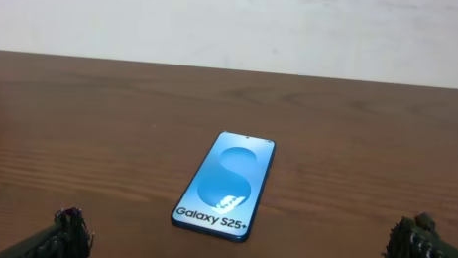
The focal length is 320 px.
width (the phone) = 2.9 inches
